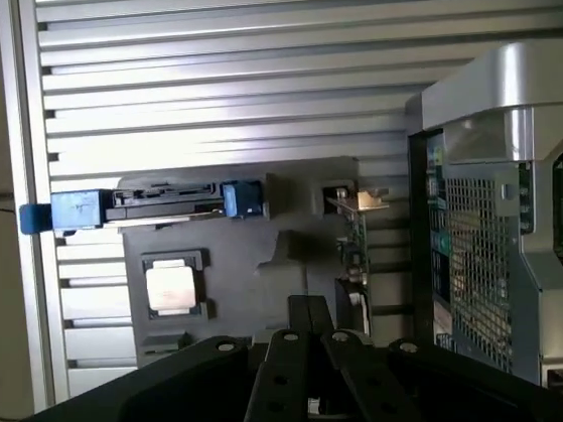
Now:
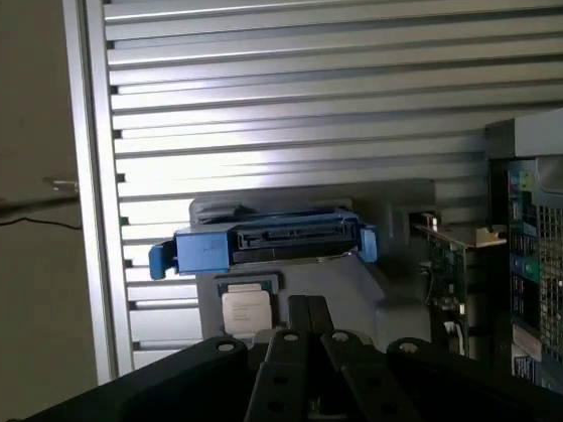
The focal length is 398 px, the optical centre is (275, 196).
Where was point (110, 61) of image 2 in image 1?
[41, 43]
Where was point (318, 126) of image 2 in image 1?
[244, 105]
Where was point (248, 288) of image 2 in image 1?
[172, 264]
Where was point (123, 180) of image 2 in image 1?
[55, 159]
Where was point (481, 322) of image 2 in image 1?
[407, 301]
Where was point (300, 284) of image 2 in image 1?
[227, 262]
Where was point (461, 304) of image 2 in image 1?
[364, 274]
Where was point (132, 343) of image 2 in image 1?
[64, 321]
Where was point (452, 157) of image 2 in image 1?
[377, 136]
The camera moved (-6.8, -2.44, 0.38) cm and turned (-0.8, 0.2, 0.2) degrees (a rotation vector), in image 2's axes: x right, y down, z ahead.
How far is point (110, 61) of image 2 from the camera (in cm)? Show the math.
In image 1: (41, 43)
Lens distortion: small
With the camera's turn undone = (41, 43) rotated by (0.8, -0.2, -0.2) degrees = (37, 37)
Shift in x = 37 - 110 = -73 px
Pixels from centre = 37 - 275 = -238 px
Depth = (focal length * move right - pixels from centre * move ahead) / shift = (398 * (-6.8) - (-238) * 0.38) / (-73) = (-2706.4 - (-90.44)) / (-73) = -2615.96 / (-73) = 35.8 cm
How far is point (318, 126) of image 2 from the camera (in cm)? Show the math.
In image 1: (244, 105)
Lens distortion: small
With the camera's turn undone = (244, 105) rotated by (0.8, -0.2, -0.2) degrees = (242, 99)
Shift in x = 242 - 318 = -76 px
Pixels from centre = 242 - 275 = -33 px
Depth = (focal length * move right - pixels from centre * move ahead) / shift = (398 * (-6.8) - (-33) * 0.38) / (-76) = (-2706.4 - (-12.54)) / (-76) = -2693.86 / (-76) = 35.4 cm
